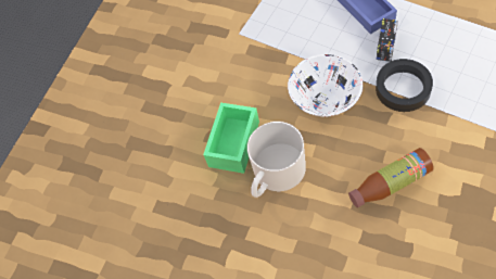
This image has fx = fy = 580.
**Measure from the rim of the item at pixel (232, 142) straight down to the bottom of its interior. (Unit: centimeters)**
4.0

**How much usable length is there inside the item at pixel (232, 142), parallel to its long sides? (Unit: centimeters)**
9.7

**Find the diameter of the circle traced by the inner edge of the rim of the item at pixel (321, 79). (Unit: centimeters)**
12.8

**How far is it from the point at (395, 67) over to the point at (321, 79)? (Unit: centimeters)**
14.3

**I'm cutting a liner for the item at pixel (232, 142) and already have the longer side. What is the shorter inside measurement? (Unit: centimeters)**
5.4

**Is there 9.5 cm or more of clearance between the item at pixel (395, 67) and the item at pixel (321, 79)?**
No

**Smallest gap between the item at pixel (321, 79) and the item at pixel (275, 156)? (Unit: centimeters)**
4.5

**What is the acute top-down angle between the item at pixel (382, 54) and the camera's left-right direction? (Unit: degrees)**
76

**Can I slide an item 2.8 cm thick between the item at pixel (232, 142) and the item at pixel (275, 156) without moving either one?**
No

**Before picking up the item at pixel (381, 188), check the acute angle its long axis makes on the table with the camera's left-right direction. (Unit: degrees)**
28

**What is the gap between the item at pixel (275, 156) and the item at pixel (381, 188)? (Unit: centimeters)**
9.0

